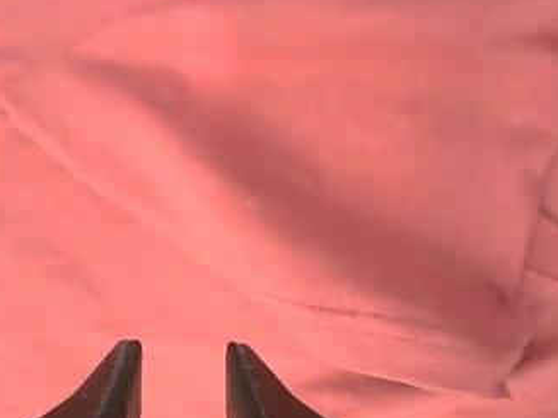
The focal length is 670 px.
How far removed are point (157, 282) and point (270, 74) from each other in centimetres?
9.7

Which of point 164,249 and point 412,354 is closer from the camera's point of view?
point 412,354

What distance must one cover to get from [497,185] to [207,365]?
134 millimetres

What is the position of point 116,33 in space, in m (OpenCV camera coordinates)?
(-0.062, -0.067, 0.255)

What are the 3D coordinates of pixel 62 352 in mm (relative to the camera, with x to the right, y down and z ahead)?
(-99, 66, 294)

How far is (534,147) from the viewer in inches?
9.51

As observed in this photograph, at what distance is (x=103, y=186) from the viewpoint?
26.6 centimetres

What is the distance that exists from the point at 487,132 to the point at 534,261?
0.050 meters

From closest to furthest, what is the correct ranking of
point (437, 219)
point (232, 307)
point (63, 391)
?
point (437, 219), point (232, 307), point (63, 391)

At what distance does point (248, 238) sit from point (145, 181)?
1.85 inches

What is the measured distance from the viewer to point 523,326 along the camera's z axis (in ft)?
0.802

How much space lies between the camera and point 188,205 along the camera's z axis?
0.258 metres

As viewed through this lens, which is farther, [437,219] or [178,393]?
[178,393]

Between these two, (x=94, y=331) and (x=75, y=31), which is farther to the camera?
(x=94, y=331)

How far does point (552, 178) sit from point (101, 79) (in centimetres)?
16.7

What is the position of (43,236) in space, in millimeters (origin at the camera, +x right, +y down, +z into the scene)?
(-104, 12, 286)

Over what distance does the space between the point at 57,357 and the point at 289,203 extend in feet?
0.436

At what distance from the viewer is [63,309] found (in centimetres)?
28.9

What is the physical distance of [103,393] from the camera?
0.107 m

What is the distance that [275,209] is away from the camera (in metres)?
0.254

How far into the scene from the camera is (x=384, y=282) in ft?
0.794

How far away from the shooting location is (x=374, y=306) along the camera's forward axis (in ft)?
0.769

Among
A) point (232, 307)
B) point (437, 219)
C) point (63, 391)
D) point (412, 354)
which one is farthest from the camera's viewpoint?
point (63, 391)
